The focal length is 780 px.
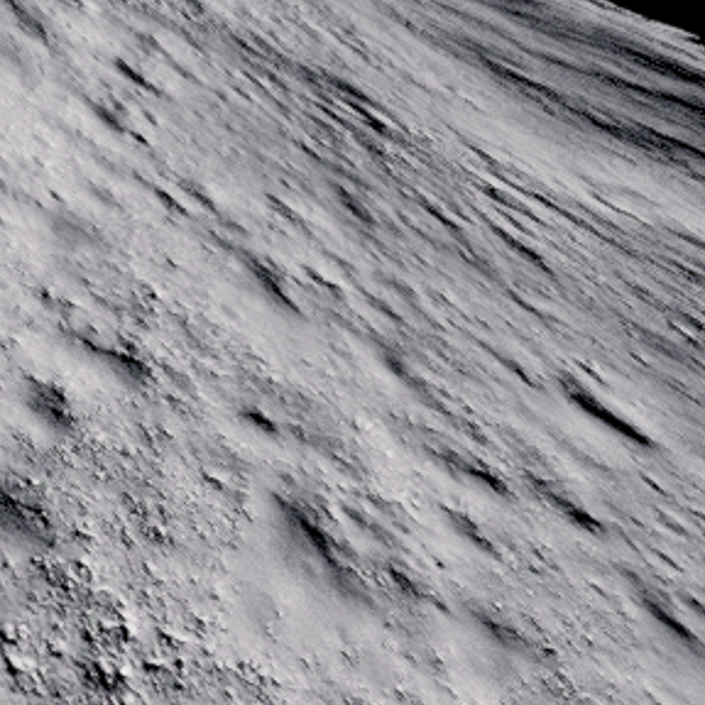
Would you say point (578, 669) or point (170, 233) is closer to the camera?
point (578, 669)

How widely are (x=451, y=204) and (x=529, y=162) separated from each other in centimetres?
954

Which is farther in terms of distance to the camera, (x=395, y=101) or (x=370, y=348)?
(x=395, y=101)

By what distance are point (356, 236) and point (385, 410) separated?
4785mm

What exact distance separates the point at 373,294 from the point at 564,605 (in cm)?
519

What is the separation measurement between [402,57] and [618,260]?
16335 mm

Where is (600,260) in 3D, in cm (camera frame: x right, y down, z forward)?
(597, -230, 1927)

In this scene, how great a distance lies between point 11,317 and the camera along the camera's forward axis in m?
6.77

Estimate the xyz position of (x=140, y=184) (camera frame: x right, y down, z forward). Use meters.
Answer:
(-2.87, -2.28, 10.28)

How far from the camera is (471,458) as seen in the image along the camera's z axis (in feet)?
29.5

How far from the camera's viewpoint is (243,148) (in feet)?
44.7

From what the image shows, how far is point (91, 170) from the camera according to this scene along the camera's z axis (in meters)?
9.87

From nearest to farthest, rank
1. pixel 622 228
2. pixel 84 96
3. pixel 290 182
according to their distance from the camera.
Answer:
pixel 84 96 < pixel 290 182 < pixel 622 228

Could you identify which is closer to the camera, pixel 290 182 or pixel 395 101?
pixel 290 182

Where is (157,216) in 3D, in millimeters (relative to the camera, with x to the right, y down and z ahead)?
(-2505, -1763, 9802)

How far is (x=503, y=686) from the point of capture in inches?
253

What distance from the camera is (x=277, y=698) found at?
5217 millimetres

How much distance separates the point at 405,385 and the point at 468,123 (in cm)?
1933

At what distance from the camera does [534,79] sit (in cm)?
4232

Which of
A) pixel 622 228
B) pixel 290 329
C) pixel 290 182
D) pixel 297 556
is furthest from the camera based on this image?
pixel 622 228

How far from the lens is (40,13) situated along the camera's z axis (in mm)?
13654

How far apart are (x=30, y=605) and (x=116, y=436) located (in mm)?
1762

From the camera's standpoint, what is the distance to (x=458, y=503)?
8.17 meters
